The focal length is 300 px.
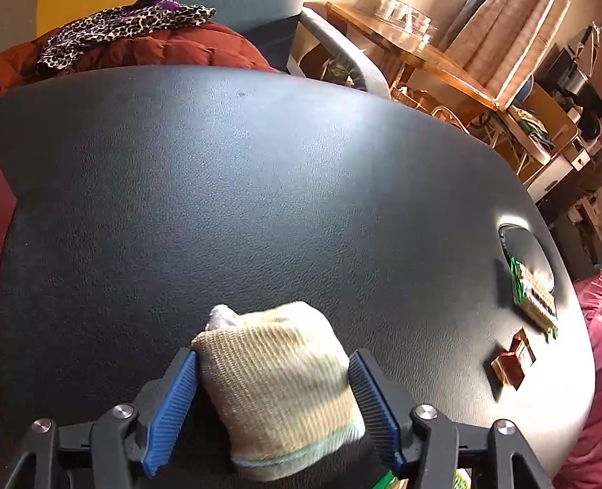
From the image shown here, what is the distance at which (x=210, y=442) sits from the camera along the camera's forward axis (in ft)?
0.36

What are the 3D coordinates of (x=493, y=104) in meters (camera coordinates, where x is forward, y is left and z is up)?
(0.798, -0.687, 0.508)

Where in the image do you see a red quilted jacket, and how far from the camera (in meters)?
(135, 44), 0.340 meters

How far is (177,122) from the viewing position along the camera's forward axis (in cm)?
22.0

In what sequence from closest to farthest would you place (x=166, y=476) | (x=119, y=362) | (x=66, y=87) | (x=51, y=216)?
1. (x=166, y=476)
2. (x=119, y=362)
3. (x=51, y=216)
4. (x=66, y=87)

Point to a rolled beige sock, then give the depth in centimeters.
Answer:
(279, 385), 10.6 centimeters

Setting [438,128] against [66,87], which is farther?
[438,128]

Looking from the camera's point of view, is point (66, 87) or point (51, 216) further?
point (66, 87)

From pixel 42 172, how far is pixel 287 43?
0.79 metres

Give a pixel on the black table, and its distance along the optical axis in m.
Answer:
(231, 178), 0.203 m

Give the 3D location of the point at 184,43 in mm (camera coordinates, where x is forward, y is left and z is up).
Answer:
(361, 171, 324)

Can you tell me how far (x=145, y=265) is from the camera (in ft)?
0.48

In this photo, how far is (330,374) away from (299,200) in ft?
0.43

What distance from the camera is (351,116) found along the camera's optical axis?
0.31 metres

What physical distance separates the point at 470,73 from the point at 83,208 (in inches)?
60.99

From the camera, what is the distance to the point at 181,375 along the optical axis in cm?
9.1

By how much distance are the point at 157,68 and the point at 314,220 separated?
0.26m

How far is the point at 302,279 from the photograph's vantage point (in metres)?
0.18

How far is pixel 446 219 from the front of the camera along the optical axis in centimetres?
27.2

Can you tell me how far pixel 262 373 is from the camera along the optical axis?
0.350 feet
